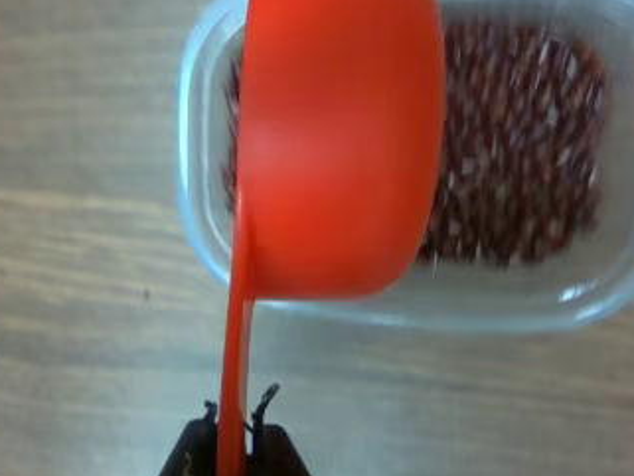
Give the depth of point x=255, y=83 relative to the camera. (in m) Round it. about 0.09 m
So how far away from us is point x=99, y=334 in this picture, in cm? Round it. about 31 cm
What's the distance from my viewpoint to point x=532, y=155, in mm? about 244 mm
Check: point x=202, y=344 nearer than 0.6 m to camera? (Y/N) Y
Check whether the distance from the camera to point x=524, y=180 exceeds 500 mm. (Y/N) N
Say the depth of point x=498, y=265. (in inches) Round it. about 10 in
